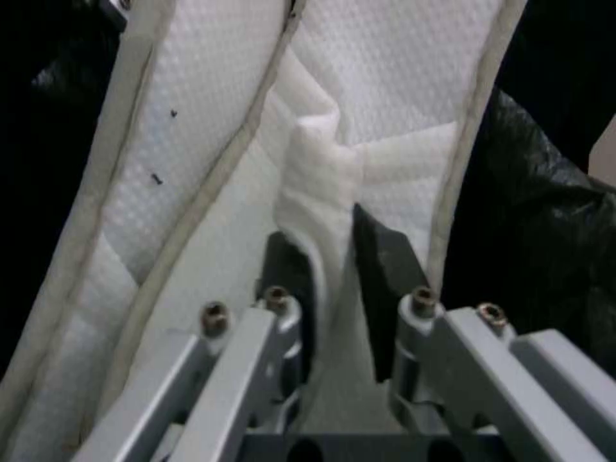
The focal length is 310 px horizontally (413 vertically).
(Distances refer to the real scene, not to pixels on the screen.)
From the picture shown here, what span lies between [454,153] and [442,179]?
10 mm

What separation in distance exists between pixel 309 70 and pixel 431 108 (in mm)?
51

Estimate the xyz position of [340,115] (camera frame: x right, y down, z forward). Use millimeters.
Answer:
(12, -34, 125)

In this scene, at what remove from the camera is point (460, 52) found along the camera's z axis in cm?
12.4

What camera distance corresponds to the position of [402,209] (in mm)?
123

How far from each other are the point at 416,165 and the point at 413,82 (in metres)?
0.026

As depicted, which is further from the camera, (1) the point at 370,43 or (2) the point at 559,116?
(2) the point at 559,116

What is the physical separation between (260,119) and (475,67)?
0.090 meters

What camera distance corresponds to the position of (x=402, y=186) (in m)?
0.124

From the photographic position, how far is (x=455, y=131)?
0.125m

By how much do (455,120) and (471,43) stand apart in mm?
23

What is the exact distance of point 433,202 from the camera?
0.402 feet

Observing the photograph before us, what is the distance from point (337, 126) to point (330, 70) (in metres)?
0.020

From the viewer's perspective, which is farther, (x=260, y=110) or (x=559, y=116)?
(x=559, y=116)

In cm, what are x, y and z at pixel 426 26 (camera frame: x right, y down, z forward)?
(4.7, -6.1, 12.5)

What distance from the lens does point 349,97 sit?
127mm

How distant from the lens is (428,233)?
4.84 inches

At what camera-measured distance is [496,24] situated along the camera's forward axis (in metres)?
0.125

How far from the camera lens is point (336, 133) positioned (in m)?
0.122

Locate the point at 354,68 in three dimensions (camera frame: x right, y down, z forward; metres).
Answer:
(0.019, -0.050, 0.129)
